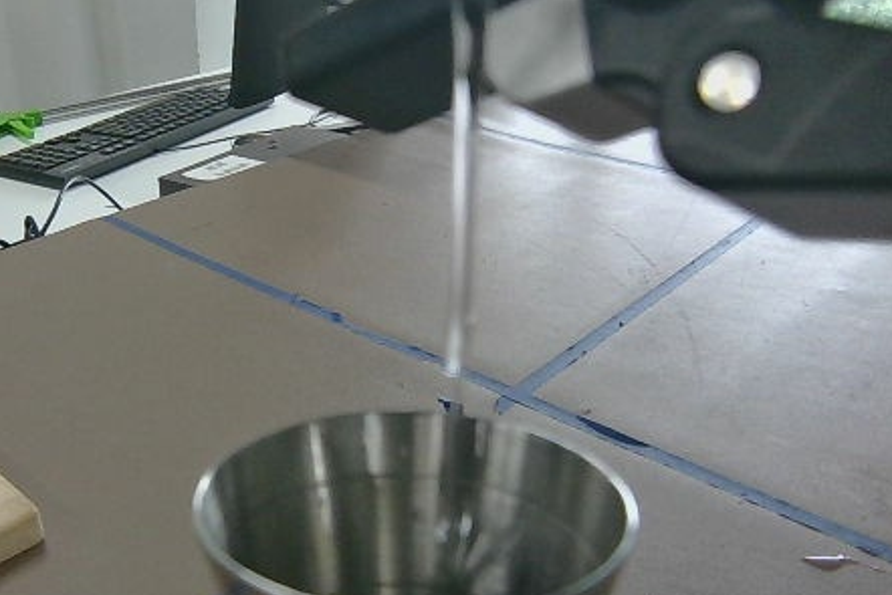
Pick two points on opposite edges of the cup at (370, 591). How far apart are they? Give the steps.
Real span ≈ 7.3 cm
Edges: (220, 591), (608, 591)
Span in the image = 608 - 220 = 388 px
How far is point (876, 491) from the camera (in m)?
0.431
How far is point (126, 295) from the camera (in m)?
0.635
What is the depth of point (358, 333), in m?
0.579
